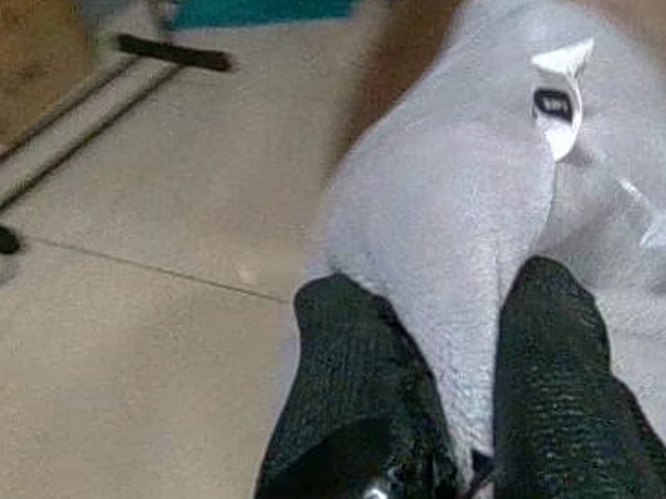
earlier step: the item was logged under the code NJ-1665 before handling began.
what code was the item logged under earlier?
NJ-1665
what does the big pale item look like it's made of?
soft fabric
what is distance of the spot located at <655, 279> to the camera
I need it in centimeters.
12.5
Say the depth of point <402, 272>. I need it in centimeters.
7.6
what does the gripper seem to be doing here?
it seems to be handling a piece of pale fabric with a tag on it.
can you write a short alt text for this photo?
two dark gripper fingers over a pale, soft cloth item with a small white tag, above a light tiled floor.
